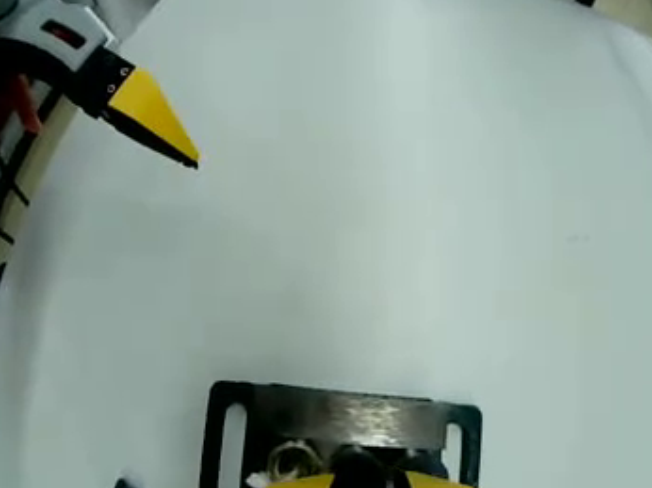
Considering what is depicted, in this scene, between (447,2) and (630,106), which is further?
(447,2)

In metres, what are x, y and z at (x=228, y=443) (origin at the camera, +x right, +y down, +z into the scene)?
(-0.049, 0.096, 0.173)

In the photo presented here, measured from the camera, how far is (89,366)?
19.0 centimetres

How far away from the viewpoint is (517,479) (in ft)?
0.536

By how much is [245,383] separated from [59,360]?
0.395 ft

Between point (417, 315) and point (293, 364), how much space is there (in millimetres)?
70

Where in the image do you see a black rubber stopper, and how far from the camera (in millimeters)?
[355, 471], 114 millimeters

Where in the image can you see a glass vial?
[289,464]

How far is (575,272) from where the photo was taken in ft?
0.709

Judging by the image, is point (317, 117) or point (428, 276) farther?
point (317, 117)

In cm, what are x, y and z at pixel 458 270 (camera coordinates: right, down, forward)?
(7.5, 1.4, 21.6)

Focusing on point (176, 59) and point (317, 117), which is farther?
point (176, 59)

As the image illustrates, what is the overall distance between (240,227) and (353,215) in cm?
6.6

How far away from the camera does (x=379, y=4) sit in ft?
1.124

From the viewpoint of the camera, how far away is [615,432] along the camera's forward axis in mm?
170

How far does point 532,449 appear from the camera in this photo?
0.558 feet

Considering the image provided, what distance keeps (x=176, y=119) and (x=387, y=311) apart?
13.9 cm

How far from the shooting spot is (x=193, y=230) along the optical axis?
22.7 cm

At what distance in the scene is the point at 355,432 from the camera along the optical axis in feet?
0.455
